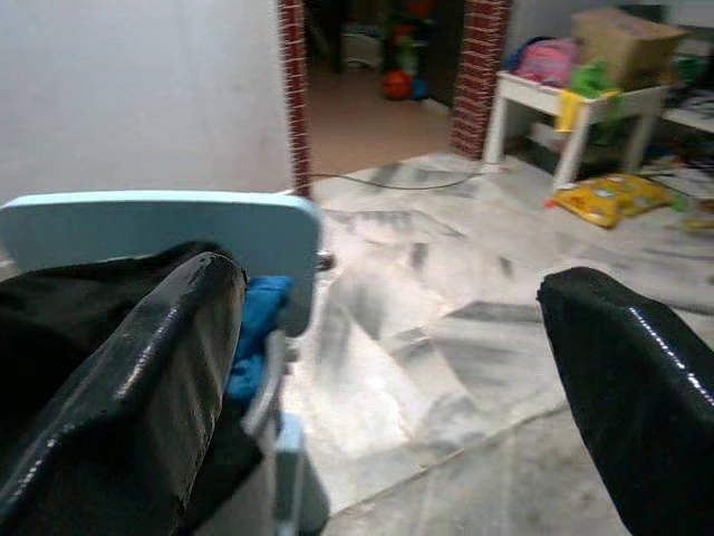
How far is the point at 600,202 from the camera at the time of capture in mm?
1521

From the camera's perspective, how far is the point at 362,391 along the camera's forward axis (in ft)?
3.31

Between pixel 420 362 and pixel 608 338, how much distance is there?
102.6 cm

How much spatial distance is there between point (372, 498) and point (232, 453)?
63.2 centimetres

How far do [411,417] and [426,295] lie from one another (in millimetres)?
387

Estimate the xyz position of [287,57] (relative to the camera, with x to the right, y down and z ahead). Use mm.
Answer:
(-209, -614, 1339)

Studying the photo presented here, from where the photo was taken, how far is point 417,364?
106.4 cm

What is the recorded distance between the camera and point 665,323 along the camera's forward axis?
0.07 metres

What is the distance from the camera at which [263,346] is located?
392 mm

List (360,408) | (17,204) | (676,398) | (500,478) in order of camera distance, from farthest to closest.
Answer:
(360,408), (500,478), (17,204), (676,398)

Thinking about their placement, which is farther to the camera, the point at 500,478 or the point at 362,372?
the point at 362,372

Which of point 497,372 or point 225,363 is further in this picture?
point 497,372

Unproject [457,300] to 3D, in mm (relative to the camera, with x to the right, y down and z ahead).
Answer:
(276, 103, 1234)

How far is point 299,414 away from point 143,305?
95.2cm

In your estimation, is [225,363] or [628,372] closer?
[628,372]

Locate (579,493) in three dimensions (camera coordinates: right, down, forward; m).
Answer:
(0.410, 0.423, 0.824)

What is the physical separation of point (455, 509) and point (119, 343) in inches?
35.00

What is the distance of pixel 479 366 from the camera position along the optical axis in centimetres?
105.5

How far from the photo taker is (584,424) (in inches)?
3.31

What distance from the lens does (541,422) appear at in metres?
0.94

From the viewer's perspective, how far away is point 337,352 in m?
1.10

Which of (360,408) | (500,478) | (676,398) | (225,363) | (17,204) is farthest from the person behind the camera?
(360,408)
